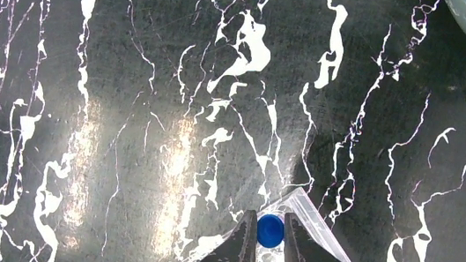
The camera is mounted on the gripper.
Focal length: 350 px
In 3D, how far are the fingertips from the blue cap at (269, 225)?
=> Roughly 0.003 m.
